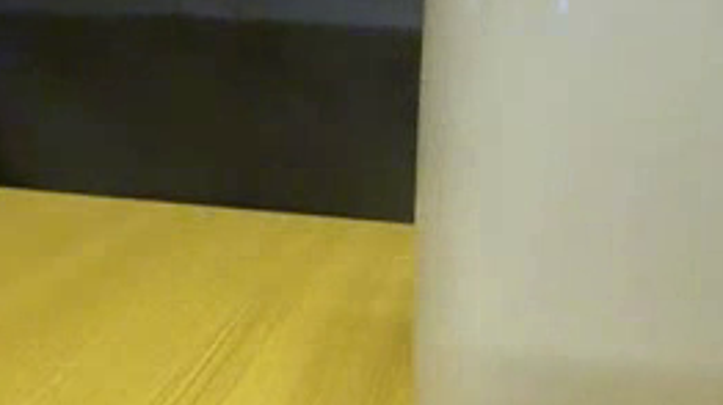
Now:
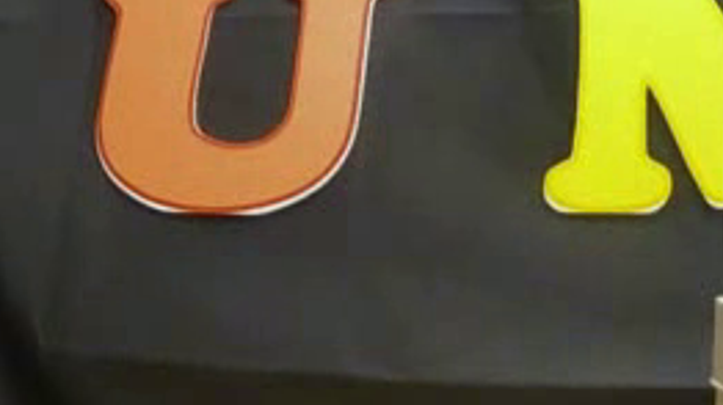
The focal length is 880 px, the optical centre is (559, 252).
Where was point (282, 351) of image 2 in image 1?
[132, 9]
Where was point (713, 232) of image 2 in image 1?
out of view
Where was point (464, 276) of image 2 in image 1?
out of view
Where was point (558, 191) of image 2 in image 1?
out of view
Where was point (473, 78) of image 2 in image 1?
out of view
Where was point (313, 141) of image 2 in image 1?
out of view
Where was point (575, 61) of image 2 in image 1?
out of view
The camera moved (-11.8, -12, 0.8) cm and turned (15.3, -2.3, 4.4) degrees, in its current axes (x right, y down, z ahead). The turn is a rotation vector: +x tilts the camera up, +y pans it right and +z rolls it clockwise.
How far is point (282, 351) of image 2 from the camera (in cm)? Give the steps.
Match in image 1: (132, 9)
Lens distortion: too large to triangulate
Estimated depth ≈ 72.4 cm
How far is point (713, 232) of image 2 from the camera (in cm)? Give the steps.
Match in image 1: out of view, so can't triangulate
Estimated depth ≈ 74.6 cm
